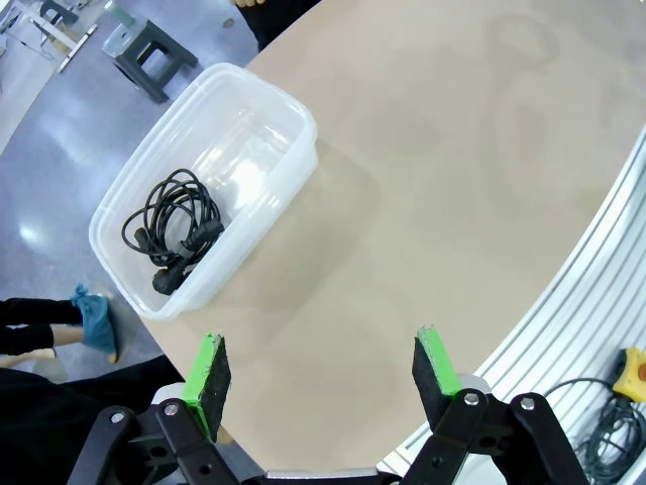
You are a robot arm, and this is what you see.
Between the spot at pixel column 115, row 31 and the spot at pixel column 473, row 194, which is further from where the shot was taken?
Options: the spot at pixel column 115, row 31 | the spot at pixel column 473, row 194
the spot at pixel column 115, row 31
What distance is the bin at column 304, row 121 from the camera at?
Options: 42.0 centimetres | 26.6 centimetres
42.0 centimetres
what's the real distance the spot at pixel column 83, row 20 to the bin at column 304, row 121
Options: 88.1 centimetres | 170.5 centimetres | 45.6 centimetres | 329.8 centimetres
329.8 centimetres
Along the viewing direction, how far away is the spot at pixel column 601, row 353?
Options: 75.3 centimetres | 33.1 centimetres | 49.9 centimetres
49.9 centimetres
Need depth of the spot at pixel column 62, row 40 from the camera.
Options: 131.8 centimetres | 205.5 centimetres
205.5 centimetres
Need depth of the spot at pixel column 523, row 346 from the camera.
Options: 98.8 centimetres | 53.9 centimetres | 29.4 centimetres
53.9 centimetres
